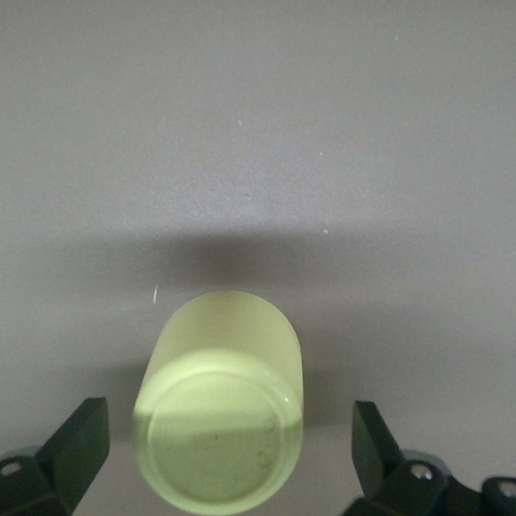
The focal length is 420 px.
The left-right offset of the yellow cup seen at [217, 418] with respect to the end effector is 0.003 m to the left.
